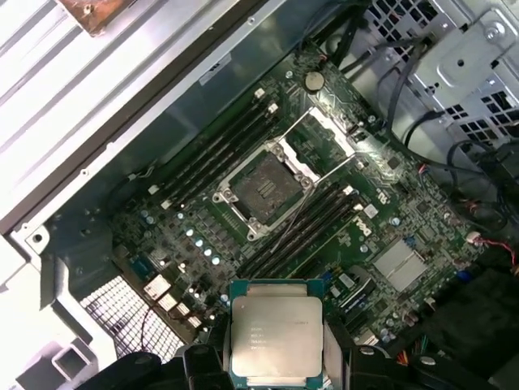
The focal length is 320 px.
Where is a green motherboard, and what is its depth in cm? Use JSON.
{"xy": [290, 188], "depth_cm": 34.6}
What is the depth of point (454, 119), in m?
0.353
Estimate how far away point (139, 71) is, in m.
0.354
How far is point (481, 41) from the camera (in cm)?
26.0
